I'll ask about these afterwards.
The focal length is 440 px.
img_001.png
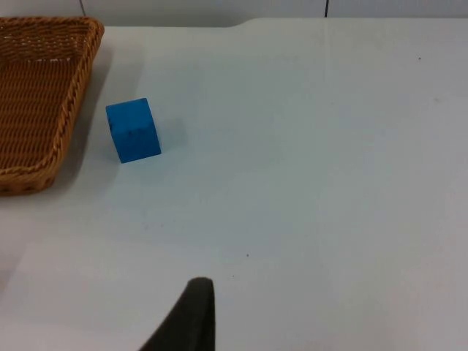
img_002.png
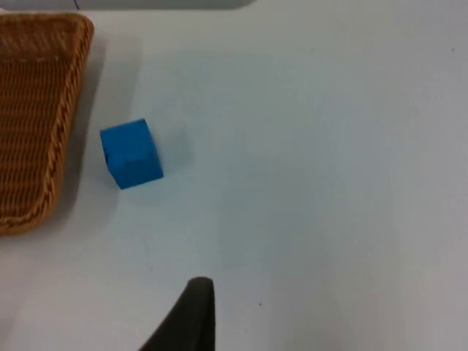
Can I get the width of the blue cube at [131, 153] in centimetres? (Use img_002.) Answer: 5.2 cm.
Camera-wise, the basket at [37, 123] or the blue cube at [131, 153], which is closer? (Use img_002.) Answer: The blue cube.
